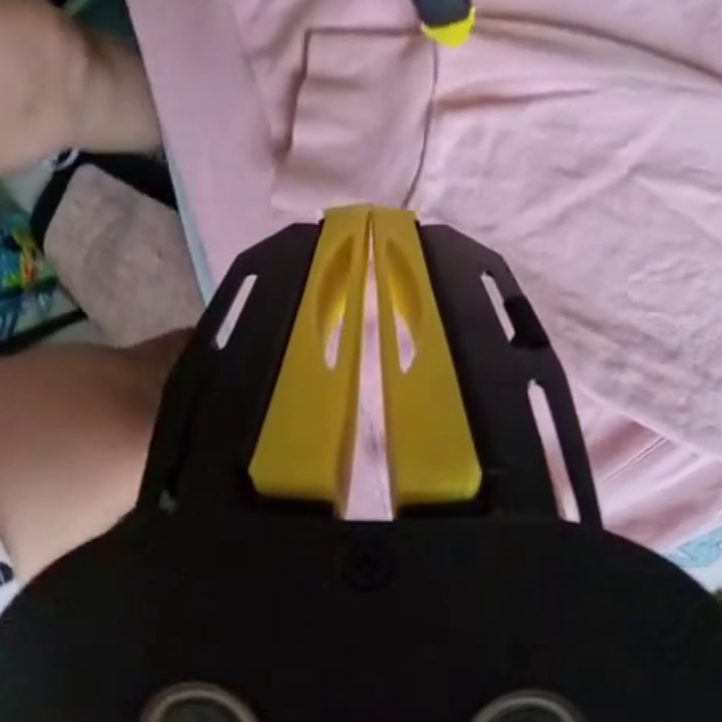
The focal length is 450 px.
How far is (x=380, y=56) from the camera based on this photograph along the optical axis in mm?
262

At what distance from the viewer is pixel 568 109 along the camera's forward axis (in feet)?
0.883

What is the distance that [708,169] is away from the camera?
27.2 centimetres

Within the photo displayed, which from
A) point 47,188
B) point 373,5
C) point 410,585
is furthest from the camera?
point 47,188

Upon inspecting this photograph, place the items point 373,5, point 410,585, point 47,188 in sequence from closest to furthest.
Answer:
1. point 410,585
2. point 373,5
3. point 47,188

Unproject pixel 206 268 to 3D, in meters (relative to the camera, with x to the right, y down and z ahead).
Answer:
(-0.124, -0.069, 0.342)

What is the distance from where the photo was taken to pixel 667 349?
32.3 cm

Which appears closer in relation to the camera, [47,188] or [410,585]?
[410,585]

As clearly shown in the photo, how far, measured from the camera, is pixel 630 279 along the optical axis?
0.312 meters

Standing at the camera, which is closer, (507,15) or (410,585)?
(410,585)

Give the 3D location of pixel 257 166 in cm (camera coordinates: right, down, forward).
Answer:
(-7.9, -14.0, 30.6)

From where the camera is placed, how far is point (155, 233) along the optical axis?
2.789 feet

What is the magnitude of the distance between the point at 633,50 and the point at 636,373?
0.833 feet

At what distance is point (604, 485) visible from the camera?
0.371 m

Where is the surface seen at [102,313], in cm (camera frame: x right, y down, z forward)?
(-58.0, -7.7, 92.7)

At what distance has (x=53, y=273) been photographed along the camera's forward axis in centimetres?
93.6

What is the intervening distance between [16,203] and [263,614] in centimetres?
126.1

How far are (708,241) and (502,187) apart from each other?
0.188 metres

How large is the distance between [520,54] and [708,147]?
6.94 inches

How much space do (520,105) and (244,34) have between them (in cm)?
21.7

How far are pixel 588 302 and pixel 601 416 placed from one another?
0.097 meters

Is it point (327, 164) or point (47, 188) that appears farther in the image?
point (47, 188)

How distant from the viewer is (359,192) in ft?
0.979
